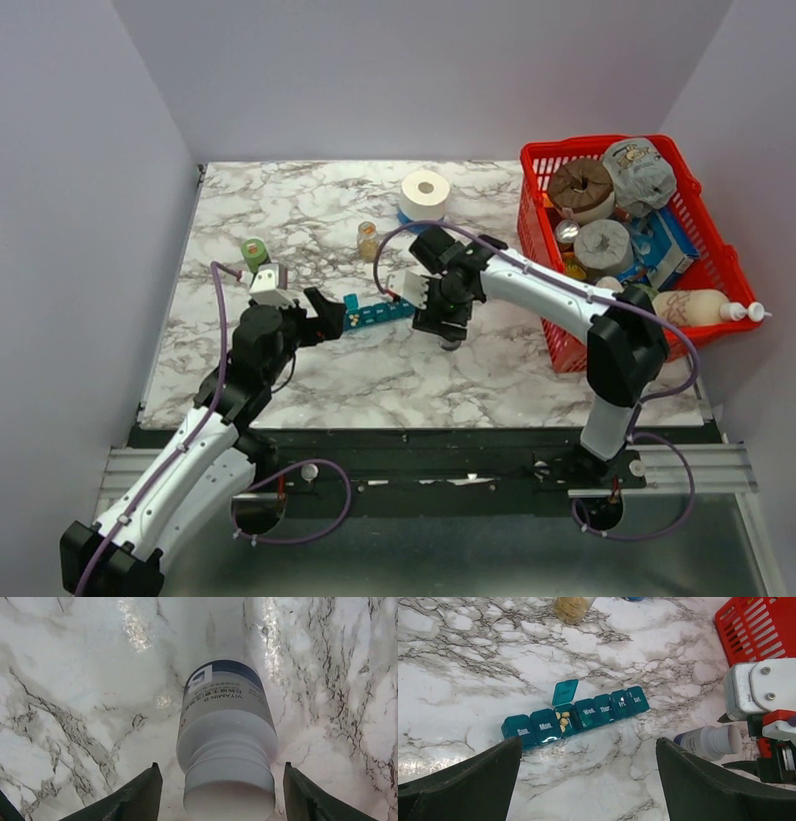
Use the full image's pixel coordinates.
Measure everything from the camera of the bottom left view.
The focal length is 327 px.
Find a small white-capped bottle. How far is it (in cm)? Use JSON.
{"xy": [225, 741], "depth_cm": 13.7}
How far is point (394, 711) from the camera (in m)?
0.227
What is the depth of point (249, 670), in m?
0.192
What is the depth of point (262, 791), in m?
0.128
